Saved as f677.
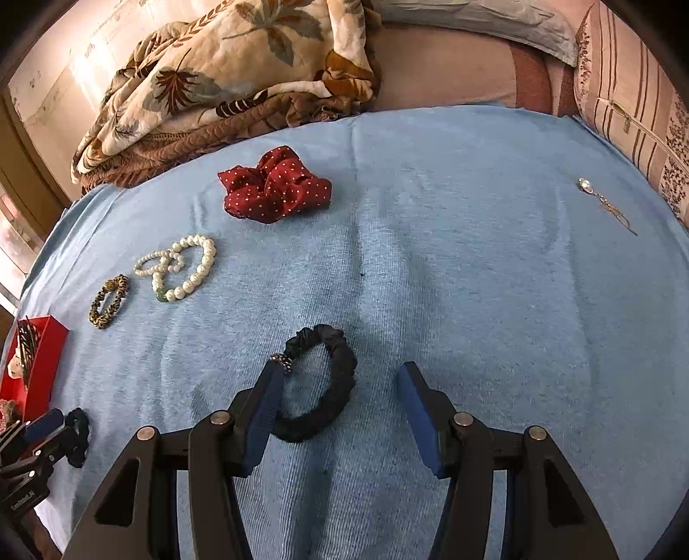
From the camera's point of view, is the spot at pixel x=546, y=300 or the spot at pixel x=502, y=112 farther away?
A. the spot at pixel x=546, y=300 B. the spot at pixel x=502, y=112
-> B
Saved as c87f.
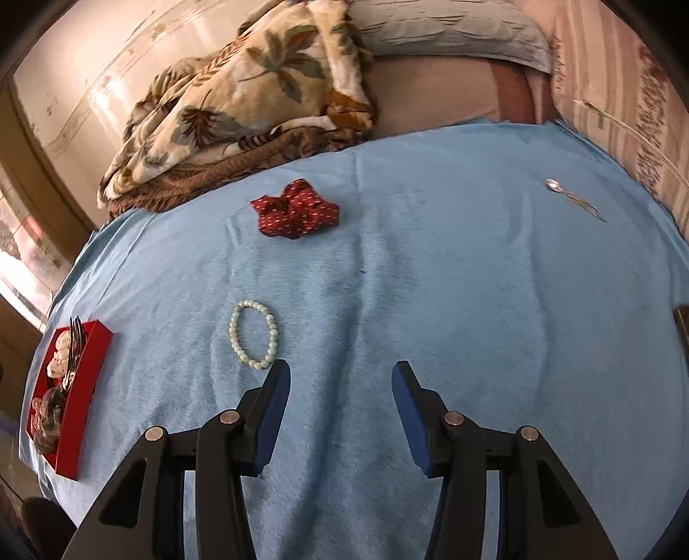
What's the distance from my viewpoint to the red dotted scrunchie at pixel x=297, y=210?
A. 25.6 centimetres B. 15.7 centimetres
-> A
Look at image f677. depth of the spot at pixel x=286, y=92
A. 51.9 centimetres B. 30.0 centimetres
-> B
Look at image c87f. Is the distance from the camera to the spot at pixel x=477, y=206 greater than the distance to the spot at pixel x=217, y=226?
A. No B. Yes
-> A
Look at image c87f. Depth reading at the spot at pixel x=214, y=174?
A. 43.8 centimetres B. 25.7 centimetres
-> A
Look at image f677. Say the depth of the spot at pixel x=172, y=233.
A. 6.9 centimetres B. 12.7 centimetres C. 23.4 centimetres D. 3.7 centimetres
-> C
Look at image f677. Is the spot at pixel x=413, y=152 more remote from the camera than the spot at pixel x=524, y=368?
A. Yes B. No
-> A
